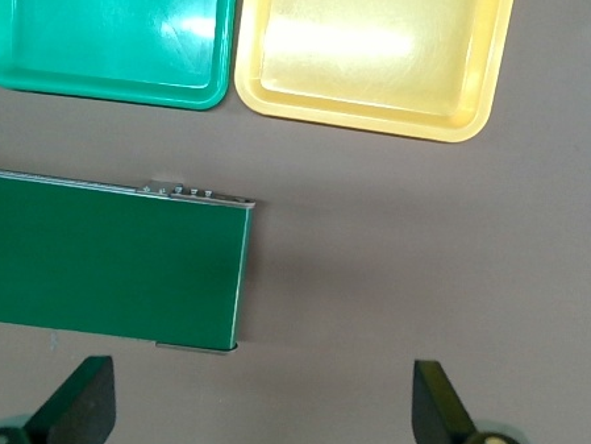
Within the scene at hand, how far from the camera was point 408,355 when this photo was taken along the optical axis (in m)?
0.61

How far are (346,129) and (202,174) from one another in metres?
0.17

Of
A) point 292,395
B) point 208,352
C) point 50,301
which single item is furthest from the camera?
point 292,395

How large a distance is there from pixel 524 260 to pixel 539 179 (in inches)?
3.67

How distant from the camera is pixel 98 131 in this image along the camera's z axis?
545mm

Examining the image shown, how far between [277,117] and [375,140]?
109 mm

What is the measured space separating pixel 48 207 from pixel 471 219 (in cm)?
44.3

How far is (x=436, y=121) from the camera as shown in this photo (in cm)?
53.2

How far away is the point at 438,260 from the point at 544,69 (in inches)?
9.30

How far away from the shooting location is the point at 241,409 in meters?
0.62

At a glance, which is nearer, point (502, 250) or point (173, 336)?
point (173, 336)

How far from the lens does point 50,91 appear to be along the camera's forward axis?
51.5cm

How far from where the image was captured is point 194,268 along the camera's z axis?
20.06 inches

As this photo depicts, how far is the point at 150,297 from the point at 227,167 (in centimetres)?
15.6

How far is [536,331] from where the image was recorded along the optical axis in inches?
23.68

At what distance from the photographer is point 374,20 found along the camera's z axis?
0.52 meters

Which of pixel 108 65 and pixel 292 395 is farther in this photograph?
pixel 292 395

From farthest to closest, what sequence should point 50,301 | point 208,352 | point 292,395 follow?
1. point 292,395
2. point 208,352
3. point 50,301

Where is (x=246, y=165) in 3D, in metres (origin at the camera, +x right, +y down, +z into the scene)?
(-0.053, -0.062, 0.554)

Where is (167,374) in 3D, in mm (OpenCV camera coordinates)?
(-150, 179, 613)

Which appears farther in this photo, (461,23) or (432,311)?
(432,311)

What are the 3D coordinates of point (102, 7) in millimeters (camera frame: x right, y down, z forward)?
(-202, -223, 515)

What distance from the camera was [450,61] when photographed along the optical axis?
52.8 centimetres
